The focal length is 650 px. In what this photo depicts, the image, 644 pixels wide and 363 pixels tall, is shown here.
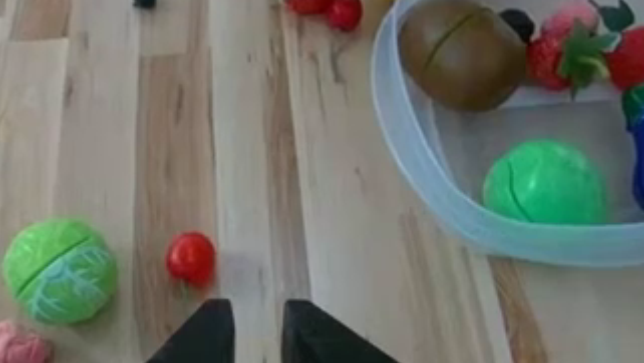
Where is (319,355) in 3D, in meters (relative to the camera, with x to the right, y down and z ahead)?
(-0.001, 0.023, 0.084)

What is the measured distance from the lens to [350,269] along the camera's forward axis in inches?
12.67

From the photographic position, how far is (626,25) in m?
0.36

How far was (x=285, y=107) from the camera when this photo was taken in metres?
0.37

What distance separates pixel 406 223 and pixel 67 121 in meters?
0.19

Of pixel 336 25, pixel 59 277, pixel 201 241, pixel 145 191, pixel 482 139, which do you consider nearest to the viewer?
pixel 59 277

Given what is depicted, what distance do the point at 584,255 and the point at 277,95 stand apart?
0.17 meters

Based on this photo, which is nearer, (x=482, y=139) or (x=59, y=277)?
(x=59, y=277)

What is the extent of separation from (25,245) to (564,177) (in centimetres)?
24.6

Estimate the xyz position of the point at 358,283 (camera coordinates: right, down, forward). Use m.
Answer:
(0.016, 0.050, 0.319)

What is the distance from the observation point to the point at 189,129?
0.35 meters

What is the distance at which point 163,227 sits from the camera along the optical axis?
0.32 metres

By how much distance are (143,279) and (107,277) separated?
0.02 m

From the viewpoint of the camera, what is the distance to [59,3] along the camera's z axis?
1.290 ft

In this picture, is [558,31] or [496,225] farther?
[558,31]

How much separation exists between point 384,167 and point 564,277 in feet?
0.33

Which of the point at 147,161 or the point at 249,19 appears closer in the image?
the point at 147,161

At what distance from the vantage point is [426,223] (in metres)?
0.34

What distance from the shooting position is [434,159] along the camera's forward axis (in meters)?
0.33

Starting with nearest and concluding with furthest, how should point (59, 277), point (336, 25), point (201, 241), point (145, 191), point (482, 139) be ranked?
1. point (59, 277)
2. point (201, 241)
3. point (145, 191)
4. point (482, 139)
5. point (336, 25)

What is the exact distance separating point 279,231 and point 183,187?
5.6 centimetres

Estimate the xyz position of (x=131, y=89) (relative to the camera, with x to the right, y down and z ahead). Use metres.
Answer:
(-0.110, -0.053, 0.364)

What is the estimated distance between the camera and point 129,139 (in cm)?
34.8
